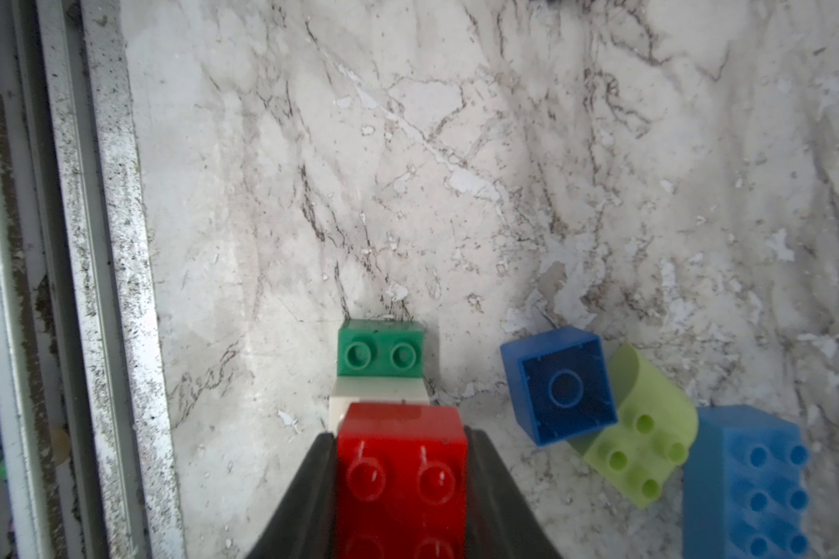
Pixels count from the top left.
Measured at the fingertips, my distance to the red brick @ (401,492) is 18 millimetres.
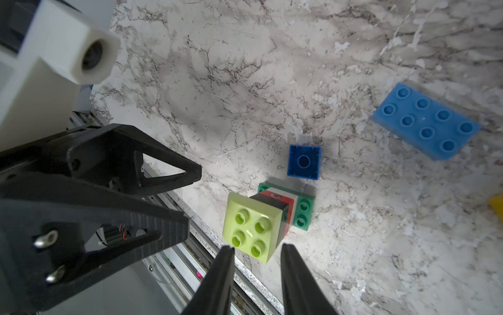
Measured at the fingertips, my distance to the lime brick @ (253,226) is 30 millimetres.
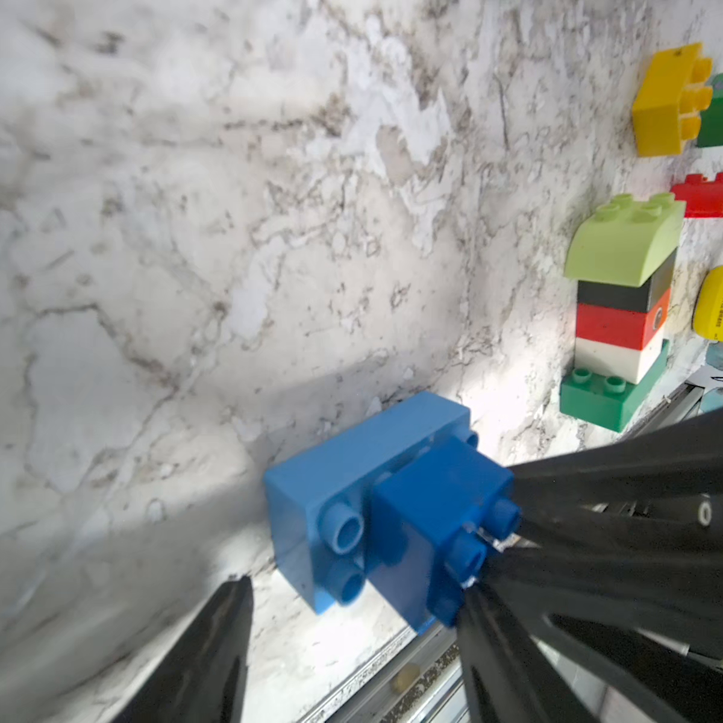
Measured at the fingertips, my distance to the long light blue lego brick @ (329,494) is 25 millimetres.
